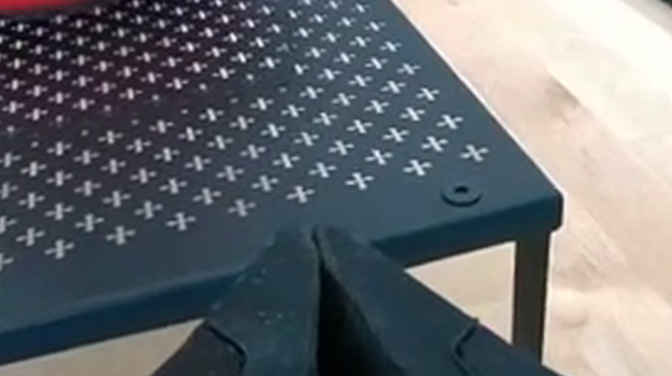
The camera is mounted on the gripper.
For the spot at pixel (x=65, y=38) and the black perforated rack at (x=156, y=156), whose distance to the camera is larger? The spot at pixel (x=65, y=38) is the farther one.
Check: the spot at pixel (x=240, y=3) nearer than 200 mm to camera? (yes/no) no
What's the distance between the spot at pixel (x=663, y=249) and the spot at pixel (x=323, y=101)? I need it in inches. approx 8.3 in
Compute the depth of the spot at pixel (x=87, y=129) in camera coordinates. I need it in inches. That's 9.4 in.
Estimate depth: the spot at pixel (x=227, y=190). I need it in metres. Looks like 0.212 m.
